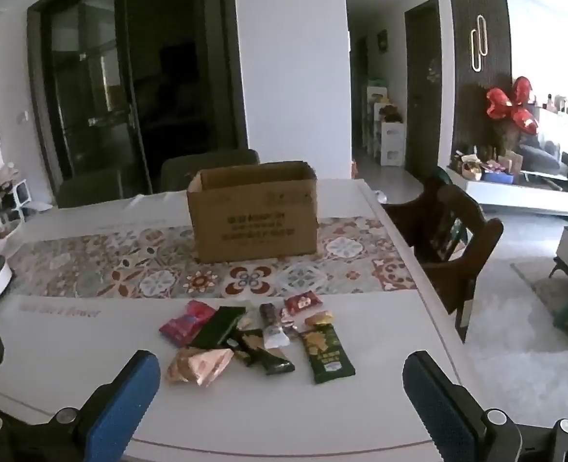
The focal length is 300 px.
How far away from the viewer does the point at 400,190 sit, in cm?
I'd estimate 290.8 cm.
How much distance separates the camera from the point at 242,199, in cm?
The depth is 50.5 cm.
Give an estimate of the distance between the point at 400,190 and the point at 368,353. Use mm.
Approximately 2838 mm.
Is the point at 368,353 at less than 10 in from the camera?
no
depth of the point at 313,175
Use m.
I'd estimate 0.544 m.
